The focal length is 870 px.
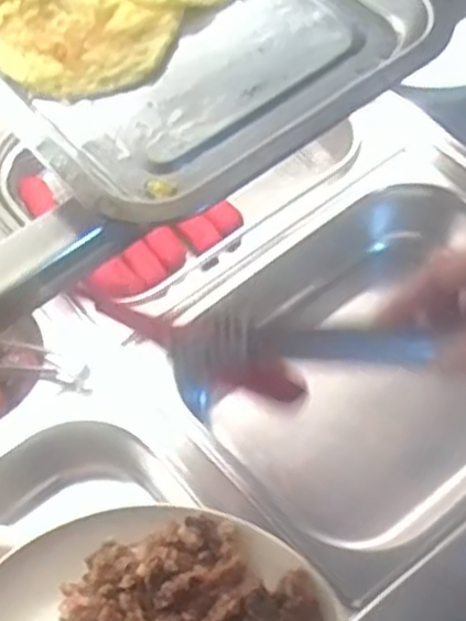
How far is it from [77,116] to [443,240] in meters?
0.434

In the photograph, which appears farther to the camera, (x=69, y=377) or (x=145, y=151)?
(x=69, y=377)

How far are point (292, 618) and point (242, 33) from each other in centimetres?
30.4

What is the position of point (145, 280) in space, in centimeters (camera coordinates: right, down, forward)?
(-7.7, -2.5, 77.3)

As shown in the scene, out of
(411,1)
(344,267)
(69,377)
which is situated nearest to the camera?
(411,1)

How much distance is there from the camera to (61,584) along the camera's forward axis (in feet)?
1.571

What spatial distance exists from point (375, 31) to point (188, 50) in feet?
0.310

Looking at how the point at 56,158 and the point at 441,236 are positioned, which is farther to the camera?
the point at 441,236

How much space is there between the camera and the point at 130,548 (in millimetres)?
491

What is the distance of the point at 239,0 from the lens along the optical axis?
47.4 centimetres

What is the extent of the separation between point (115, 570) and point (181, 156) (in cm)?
22.7

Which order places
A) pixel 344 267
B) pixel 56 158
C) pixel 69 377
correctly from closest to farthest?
pixel 56 158
pixel 69 377
pixel 344 267

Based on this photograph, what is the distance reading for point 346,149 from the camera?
32.40 inches

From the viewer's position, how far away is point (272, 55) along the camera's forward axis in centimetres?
45.4

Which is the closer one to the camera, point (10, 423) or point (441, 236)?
point (10, 423)

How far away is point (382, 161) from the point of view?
78.8cm

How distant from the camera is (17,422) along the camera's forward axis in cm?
67.6

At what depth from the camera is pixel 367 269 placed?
30.35 inches

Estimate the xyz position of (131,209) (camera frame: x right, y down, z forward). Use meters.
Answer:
(-0.044, -0.042, 0.385)

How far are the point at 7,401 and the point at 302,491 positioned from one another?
9.79 inches

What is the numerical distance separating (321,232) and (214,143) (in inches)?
13.22

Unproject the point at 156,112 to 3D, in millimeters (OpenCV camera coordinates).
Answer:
(-37, -93, 436)

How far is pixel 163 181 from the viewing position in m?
0.411
